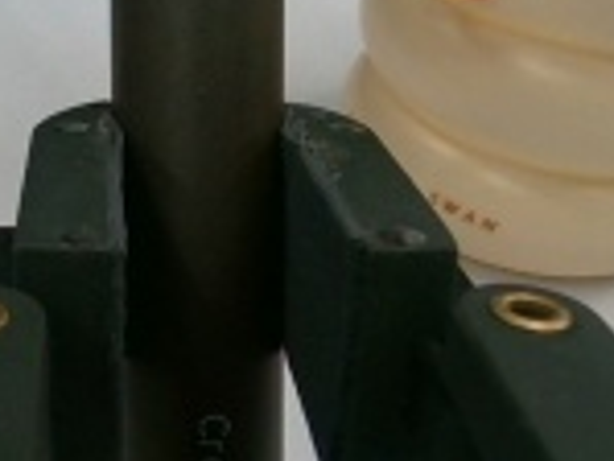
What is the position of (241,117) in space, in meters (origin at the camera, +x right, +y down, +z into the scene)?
(-0.007, -0.012, 0.094)

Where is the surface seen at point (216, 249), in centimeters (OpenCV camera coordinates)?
(-1.0, 0.2, 9.4)

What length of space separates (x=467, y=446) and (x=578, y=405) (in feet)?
0.038

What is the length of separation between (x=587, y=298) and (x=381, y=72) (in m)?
0.077

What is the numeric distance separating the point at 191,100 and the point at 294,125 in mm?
14

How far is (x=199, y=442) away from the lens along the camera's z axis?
0.095 metres

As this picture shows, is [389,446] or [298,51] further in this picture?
[298,51]

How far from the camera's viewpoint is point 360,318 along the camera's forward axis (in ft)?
0.257

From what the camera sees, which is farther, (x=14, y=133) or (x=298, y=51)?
(x=298, y=51)

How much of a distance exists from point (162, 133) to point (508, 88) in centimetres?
13.0

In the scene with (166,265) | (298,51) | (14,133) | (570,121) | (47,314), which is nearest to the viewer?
(47,314)

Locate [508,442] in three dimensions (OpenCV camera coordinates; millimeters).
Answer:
(13, 14, 65)

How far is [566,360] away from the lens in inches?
2.79

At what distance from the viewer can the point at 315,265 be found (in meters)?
0.088

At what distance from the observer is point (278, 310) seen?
0.324 feet

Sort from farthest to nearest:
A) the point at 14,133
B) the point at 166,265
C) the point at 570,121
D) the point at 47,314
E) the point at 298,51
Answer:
the point at 298,51
the point at 14,133
the point at 570,121
the point at 166,265
the point at 47,314

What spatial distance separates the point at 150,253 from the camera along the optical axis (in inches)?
3.68

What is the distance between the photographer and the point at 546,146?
0.701ft

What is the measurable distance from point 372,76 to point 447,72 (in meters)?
0.038

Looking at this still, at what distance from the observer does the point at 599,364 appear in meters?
0.071

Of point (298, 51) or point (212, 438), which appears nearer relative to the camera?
point (212, 438)

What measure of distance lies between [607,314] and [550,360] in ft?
0.586

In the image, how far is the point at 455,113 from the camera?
8.47 inches
